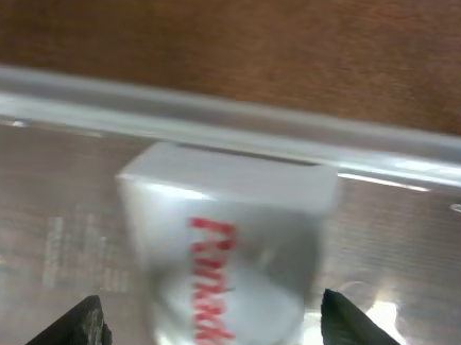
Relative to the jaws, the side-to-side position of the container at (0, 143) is 9.1 centimeters left.
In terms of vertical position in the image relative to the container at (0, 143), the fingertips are further down.
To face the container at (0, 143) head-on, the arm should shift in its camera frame up.
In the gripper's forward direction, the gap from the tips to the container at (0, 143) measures 7.8 centimeters.
